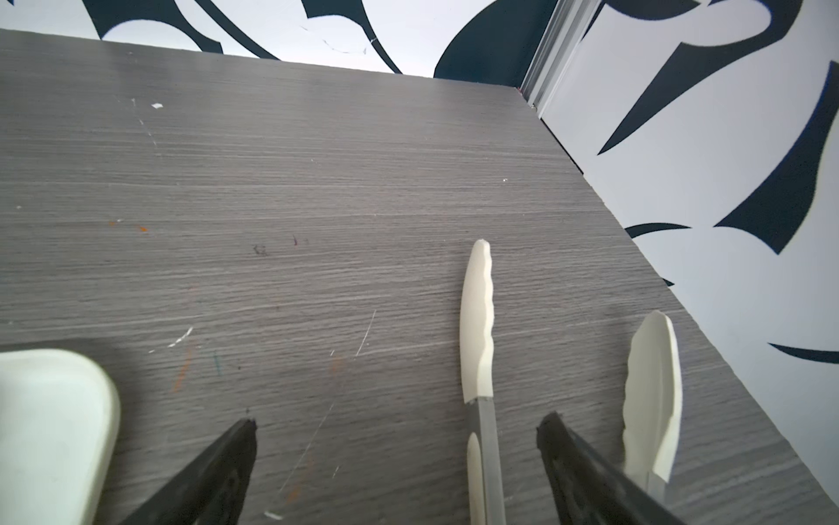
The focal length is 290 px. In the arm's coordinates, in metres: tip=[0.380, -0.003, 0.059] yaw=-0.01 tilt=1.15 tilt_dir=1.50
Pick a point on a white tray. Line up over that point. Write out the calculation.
White tray: pixel (55, 409)
Spot straight below the gripper: (385, 458)
Gap right in the image ≈ -0.133 m
Gap up in the image ≈ 0.013 m
Image right, in the arm's axes = (cos(yaw), sin(yaw)) = (cos(-0.01), sin(-0.01)) = (1.000, -0.010)
Image up, in the arm's axes = (-sin(yaw), cos(yaw)) = (0.010, 1.000)
Move = gap right * image right + gap up * image up = -0.133 * (1.000, -0.010) + 0.013 * (0.010, 1.000) = (-0.133, 0.014) m
Target = tip + move = (0.380, -0.003) + (-0.133, 0.014) = (0.247, 0.011) m
Distance to move = sqrt((-0.133)^2 + 0.014^2) = 0.134 m
Lined up before the move (within 0.02 m)? 0.134 >= 0.02, so no
